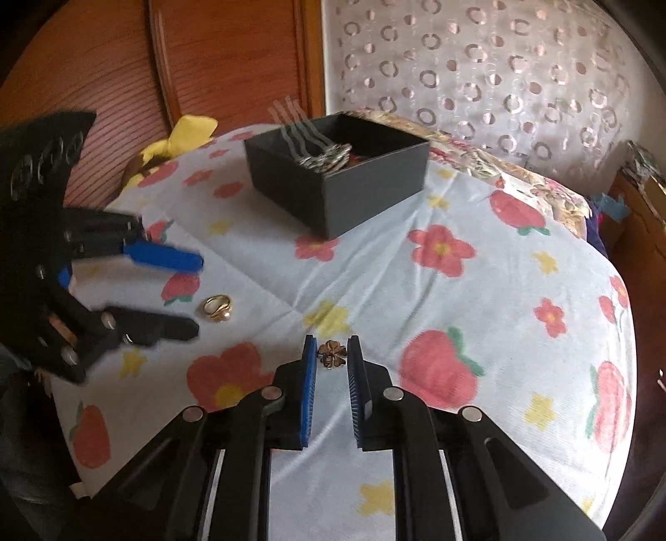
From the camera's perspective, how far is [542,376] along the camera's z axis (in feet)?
0.379

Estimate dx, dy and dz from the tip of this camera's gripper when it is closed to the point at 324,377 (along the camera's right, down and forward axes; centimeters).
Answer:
(-0.5, 1.5, 0.0)

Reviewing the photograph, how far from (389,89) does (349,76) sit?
37.3 centimetres

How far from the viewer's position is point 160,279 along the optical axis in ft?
0.581

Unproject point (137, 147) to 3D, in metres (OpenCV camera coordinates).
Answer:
(-0.646, -0.445, 0.583)

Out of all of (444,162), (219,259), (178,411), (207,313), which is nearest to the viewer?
(178,411)

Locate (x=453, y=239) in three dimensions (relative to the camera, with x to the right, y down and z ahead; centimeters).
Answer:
(10.1, -3.4, 19.5)

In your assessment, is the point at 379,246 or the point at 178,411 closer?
the point at 178,411

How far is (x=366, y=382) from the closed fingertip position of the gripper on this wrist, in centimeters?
4.4

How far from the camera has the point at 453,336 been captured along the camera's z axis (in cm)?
14.1

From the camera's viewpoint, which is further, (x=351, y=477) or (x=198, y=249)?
(x=198, y=249)

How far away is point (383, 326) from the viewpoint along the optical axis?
14.8cm

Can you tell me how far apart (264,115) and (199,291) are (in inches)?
43.37

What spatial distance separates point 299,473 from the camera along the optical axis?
0.097 meters

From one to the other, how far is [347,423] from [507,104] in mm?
2037

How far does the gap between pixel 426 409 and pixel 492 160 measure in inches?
48.78

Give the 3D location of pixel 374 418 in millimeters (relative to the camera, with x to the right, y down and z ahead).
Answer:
(14, 44, 73)

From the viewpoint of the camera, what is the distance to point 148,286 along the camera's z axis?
0.569 ft

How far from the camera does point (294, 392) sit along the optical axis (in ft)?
0.269

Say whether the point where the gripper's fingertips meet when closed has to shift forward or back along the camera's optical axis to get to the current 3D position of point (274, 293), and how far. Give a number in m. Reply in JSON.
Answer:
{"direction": "forward", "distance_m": 0.037}

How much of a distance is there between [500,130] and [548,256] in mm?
1841

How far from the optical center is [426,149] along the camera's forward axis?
19.7cm

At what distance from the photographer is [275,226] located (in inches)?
8.26

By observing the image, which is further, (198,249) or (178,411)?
(198,249)

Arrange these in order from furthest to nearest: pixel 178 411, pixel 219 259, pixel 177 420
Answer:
1. pixel 219 259
2. pixel 178 411
3. pixel 177 420

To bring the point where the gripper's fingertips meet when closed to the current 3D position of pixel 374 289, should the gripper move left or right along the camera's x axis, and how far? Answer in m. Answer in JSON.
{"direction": "right", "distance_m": 0.027}

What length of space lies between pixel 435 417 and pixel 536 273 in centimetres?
18.0
